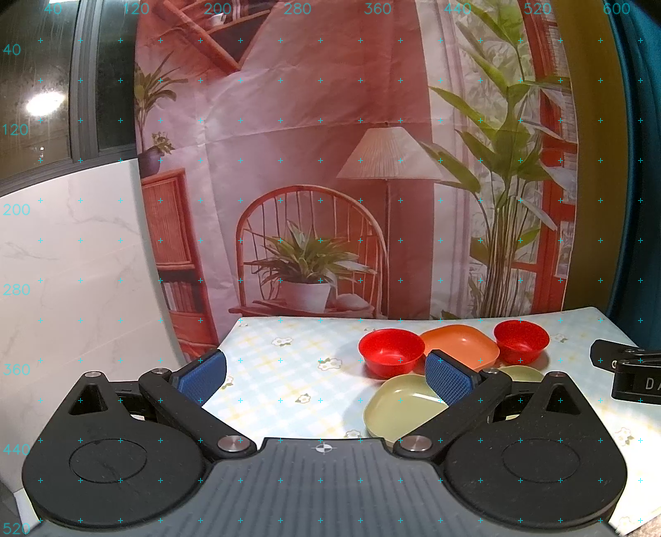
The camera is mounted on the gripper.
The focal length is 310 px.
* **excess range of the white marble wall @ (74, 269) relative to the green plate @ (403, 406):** 35 centimeters.
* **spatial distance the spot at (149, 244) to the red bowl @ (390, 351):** 96 centimeters.
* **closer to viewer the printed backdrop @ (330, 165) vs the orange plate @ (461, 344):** The orange plate.
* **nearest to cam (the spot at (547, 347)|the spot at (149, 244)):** The spot at (547, 347).
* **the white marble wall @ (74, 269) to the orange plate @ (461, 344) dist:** 116 centimeters.
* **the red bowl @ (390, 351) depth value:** 58 centimeters.
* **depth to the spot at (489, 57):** 51 centimeters.
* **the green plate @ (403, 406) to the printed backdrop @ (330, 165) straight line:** 55 centimeters.
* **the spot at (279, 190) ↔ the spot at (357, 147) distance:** 22 centimeters.
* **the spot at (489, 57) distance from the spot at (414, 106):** 25 centimeters.
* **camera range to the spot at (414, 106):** 61 centimeters.
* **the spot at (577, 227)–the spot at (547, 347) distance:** 34 centimeters.
